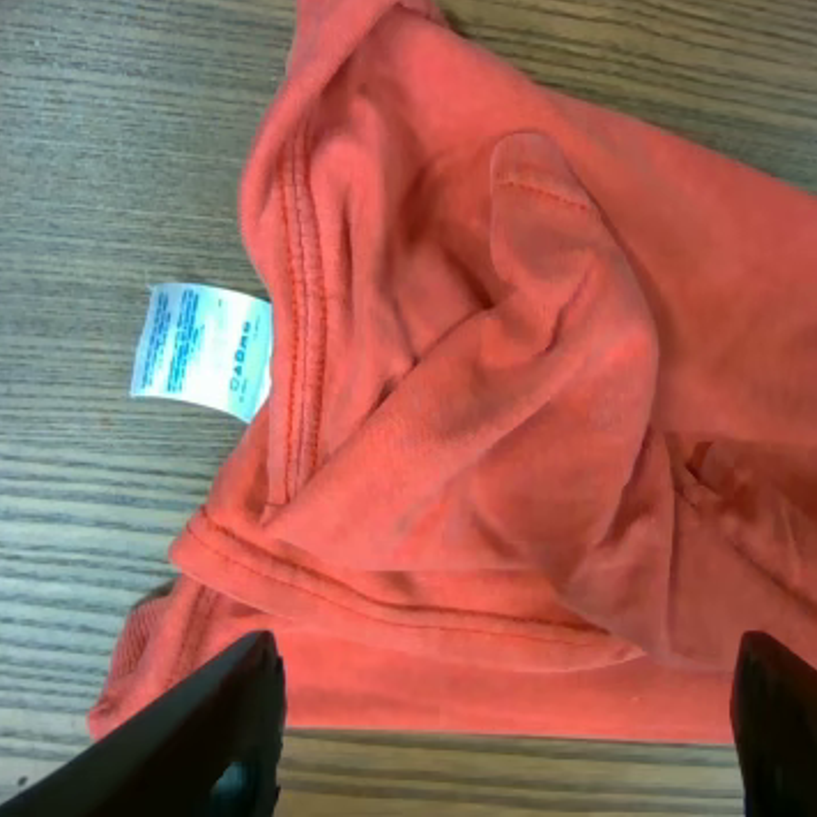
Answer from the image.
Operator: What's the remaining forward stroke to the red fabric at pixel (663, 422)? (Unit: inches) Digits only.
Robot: 4.8
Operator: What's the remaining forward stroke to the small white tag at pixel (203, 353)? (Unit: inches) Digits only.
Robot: 4.5
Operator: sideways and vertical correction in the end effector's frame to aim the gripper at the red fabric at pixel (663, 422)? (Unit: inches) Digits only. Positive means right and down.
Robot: (1.7, 1.1)
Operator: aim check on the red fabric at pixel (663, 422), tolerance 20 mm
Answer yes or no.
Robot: no
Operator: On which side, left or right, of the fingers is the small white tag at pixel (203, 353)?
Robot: left
